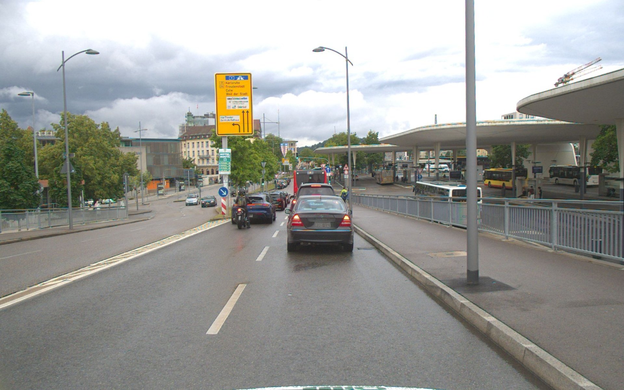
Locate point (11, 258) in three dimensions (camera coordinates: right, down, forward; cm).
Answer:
(-795, 164, 1364)

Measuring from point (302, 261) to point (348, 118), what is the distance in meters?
16.9

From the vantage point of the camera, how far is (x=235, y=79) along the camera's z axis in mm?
32630

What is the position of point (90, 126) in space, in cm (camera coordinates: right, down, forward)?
(-2672, -728, 6176)

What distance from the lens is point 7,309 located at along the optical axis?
679 centimetres

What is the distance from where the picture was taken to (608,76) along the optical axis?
17.2 meters

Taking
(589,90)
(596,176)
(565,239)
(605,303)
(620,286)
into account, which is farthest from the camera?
(596,176)

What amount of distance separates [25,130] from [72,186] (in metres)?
37.5

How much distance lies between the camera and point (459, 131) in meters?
43.0

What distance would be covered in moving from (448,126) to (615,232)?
34618 millimetres

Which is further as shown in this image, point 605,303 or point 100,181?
point 100,181

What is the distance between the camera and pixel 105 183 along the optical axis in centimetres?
5999

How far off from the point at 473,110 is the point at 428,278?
272cm

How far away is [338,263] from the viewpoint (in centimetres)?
1117

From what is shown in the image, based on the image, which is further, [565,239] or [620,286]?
[565,239]

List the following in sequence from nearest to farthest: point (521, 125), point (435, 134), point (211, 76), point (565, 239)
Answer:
point (565, 239) < point (211, 76) < point (521, 125) < point (435, 134)

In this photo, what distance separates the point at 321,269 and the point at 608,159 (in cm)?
3705

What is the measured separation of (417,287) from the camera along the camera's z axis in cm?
843

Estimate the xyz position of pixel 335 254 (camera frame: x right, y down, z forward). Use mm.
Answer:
(441, 1451, 12707)

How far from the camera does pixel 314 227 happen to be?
12616 mm

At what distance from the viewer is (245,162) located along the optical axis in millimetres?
52997

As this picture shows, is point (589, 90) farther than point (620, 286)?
Yes

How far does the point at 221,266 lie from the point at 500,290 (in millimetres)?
5766
